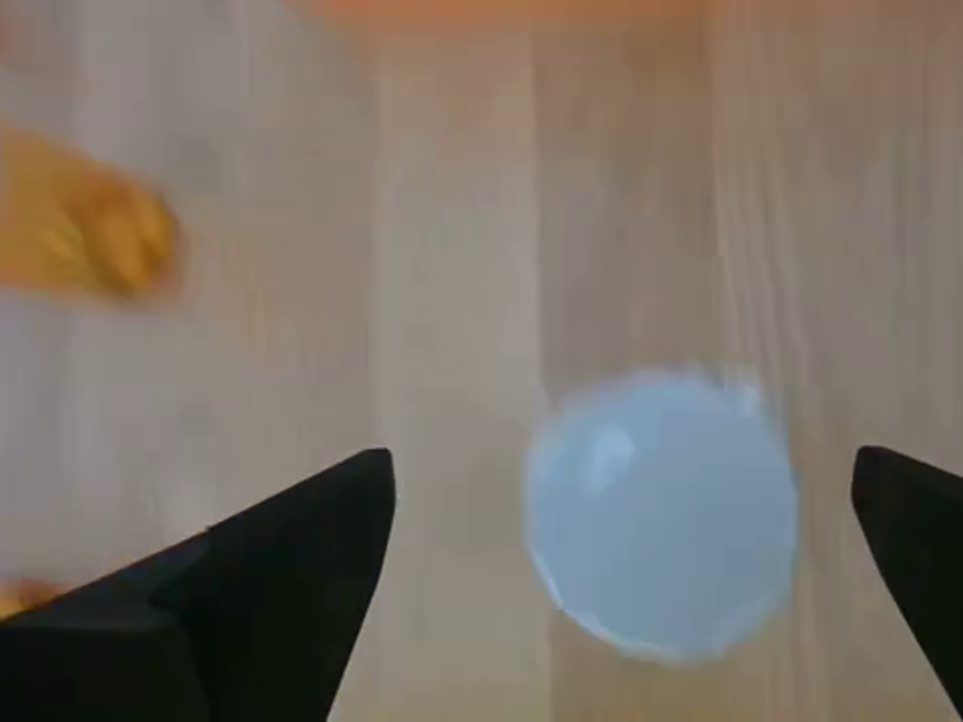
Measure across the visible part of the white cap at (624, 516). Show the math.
True size ≈ 4.3 cm
Endpoints: (526, 516), (797, 516)
Size in the image = 797 − 526 = 271 px
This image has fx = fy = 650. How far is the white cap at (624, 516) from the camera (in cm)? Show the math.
Depth = focal length × true size / size in the image = 650 × 4.3 / 271 = 10.3 cm
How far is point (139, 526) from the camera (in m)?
0.183
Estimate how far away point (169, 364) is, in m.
0.185
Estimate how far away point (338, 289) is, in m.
0.181
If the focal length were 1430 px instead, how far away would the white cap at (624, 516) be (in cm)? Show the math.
Depth = focal length × true size / size in the image = 1430 × 4.3 / 271 = 22.7 cm
